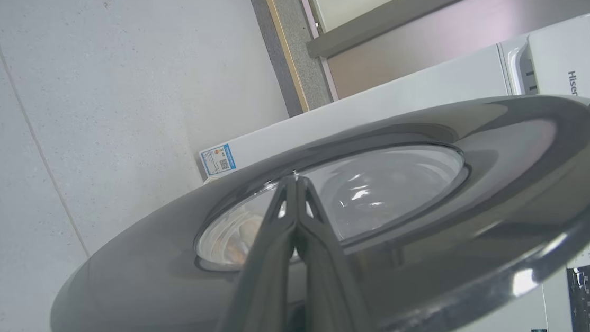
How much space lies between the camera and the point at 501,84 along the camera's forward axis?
37.0 cm

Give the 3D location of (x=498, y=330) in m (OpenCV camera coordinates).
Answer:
(0.404, 0.329, 0.493)

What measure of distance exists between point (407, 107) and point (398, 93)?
0.098 ft

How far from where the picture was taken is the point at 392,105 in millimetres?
445

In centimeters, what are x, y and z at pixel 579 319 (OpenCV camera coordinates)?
(52.4, 28.5, 43.3)

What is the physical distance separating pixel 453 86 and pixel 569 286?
43.3 cm

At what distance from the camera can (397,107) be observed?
442mm

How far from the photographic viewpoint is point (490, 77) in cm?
37.3

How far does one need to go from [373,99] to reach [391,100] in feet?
0.102

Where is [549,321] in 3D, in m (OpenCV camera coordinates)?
(0.477, 0.293, 0.451)

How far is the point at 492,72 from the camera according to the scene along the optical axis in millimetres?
370

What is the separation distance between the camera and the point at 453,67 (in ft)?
1.269

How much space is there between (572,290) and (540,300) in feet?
0.191

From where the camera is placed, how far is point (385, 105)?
450 mm

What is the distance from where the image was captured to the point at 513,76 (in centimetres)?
36.3

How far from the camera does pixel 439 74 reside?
397 millimetres
